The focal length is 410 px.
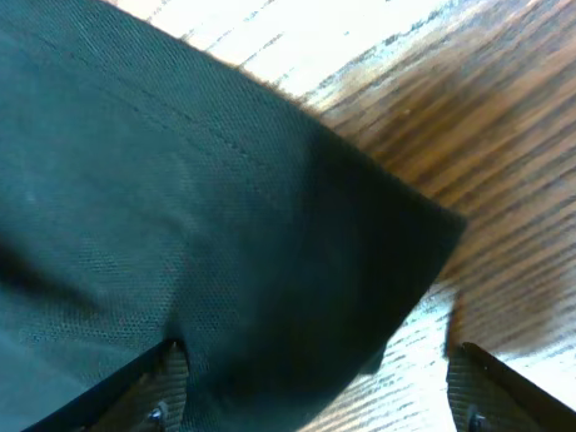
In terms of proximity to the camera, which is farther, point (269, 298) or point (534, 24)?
point (269, 298)

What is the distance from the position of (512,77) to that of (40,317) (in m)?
0.128

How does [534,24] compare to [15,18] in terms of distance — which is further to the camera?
[15,18]

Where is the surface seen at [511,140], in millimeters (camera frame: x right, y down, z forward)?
(46, -15, 80)

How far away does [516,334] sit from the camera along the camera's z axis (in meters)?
0.092

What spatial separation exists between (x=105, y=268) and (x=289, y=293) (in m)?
0.048

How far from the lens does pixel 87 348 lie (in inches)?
4.43

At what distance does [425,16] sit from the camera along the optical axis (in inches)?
3.03

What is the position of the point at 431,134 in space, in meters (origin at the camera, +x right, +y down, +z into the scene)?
(0.030, -0.017, 0.084)

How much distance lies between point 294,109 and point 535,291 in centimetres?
6.7

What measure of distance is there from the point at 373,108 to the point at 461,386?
2.47 inches

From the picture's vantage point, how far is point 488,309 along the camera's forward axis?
92 millimetres

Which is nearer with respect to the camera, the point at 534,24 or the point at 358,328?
the point at 534,24

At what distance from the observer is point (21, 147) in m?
0.103

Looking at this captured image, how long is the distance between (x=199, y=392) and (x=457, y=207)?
3.25 inches

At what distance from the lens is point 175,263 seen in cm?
10.2

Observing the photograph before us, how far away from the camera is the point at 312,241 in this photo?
93 mm

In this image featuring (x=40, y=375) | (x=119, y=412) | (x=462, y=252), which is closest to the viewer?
(x=119, y=412)

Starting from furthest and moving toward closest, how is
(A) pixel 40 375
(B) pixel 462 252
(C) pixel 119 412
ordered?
(A) pixel 40 375
(B) pixel 462 252
(C) pixel 119 412

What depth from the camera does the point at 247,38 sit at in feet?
0.289

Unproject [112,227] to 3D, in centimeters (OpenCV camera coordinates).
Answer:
(-4.3, 0.3, 10.4)

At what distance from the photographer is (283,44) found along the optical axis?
8.6cm
